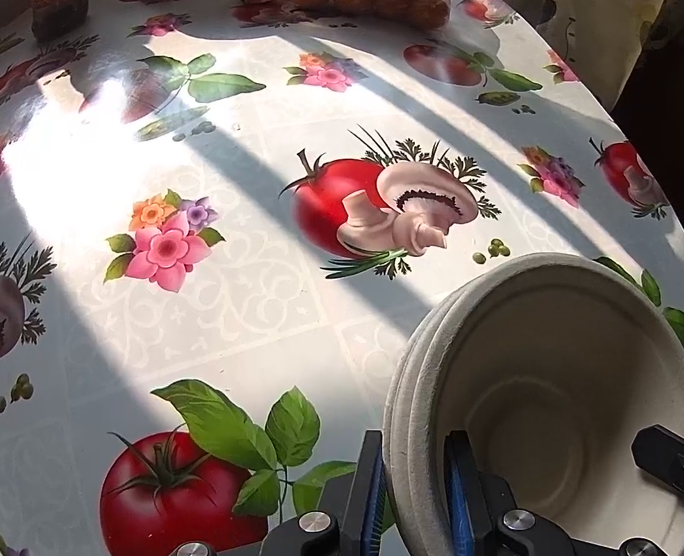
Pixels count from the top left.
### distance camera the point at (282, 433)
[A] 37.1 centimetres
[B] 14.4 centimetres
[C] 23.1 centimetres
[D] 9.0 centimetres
[B] 14.4 centimetres

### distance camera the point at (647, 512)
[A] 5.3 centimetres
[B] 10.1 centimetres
[B] 10.1 centimetres

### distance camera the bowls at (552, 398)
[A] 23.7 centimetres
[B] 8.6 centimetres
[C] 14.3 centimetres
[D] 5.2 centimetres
[C] 14.3 centimetres

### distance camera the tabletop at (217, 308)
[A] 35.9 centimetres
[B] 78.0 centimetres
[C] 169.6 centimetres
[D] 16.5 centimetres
[D] 16.5 centimetres

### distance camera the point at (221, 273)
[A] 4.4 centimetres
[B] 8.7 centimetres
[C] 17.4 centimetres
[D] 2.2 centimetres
[C] 17.4 centimetres

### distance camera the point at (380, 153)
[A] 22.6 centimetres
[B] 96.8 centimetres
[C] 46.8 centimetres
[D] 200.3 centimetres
[A] 22.6 centimetres

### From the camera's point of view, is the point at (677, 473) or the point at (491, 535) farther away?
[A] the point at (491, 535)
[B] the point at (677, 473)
[B] the point at (677, 473)

